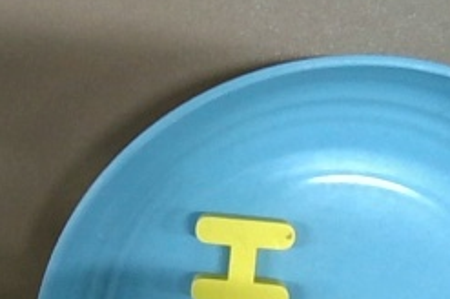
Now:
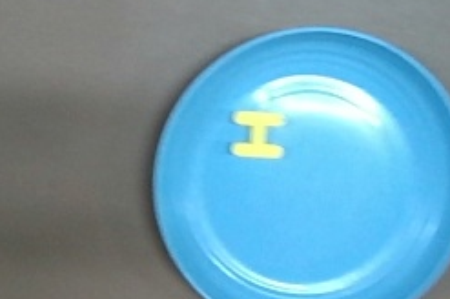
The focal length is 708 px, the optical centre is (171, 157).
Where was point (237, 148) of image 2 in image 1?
[203, 289]
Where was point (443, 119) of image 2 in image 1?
out of view
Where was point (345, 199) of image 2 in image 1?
out of view
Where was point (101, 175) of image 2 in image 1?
out of view
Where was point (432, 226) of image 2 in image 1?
out of view
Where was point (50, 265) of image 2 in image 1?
out of view
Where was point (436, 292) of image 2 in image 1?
out of view
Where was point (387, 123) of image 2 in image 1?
out of view
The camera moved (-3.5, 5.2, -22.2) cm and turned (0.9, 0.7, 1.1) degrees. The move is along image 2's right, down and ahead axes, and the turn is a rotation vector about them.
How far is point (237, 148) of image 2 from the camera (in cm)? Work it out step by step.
Same point in image 1: (203, 289)
Lens distortion: small
With the camera's turn undone = (203, 289) rotated by (-0.9, -0.7, -1.1) degrees = (197, 300)
Parallax in y = 300 - 148 = 152 px
Pixels from centre = 300 - 157 = 143 px
Depth = (focal length · move down - pixels from centre · move ahead) / parallax = (708 · 5.2 - 143 · (-22.2)) / 152 = (3681.6 - (-3174.6)) / 152 = 6856.2 / 152 = 45.1 cm
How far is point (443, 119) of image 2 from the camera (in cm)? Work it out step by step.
Same point in image 1: out of view, so can't triangulate
Depth ≈ 43.8 cm
